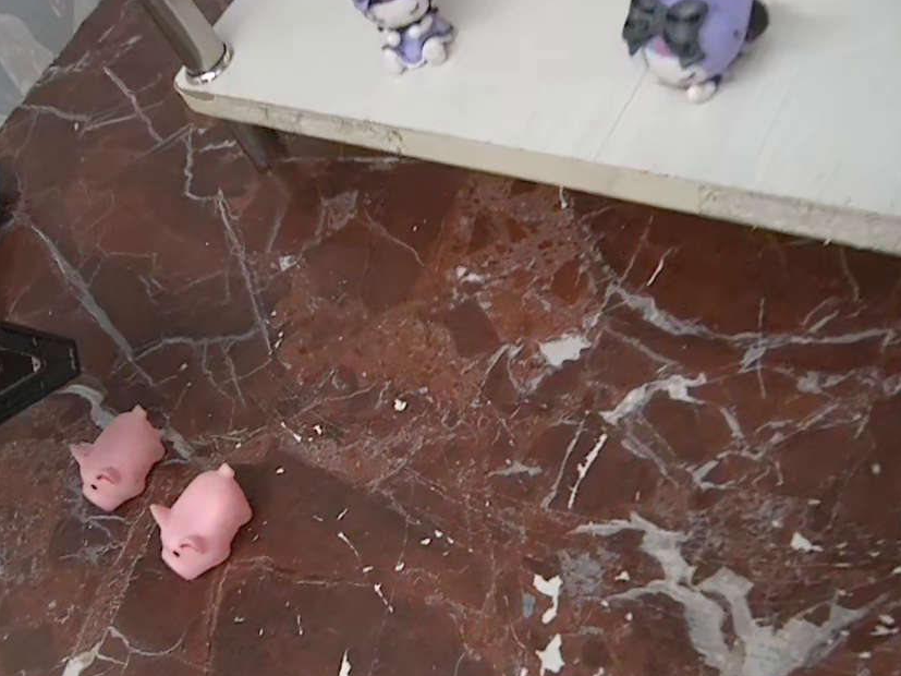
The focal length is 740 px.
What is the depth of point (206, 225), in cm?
46.1
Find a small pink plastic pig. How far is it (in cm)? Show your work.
Pixel: (210, 510)
Endpoints: (163, 548), (245, 497)
Size in pixels = sqrt((245 - 163)^2 + (548 - 497)^2) = 97 px
True size: about 4.1 cm
Depth = focal length * true size / size in pixels = 740 * 4.1 / 97 = 31.3 cm
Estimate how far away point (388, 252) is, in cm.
39.4
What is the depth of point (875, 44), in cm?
26.0
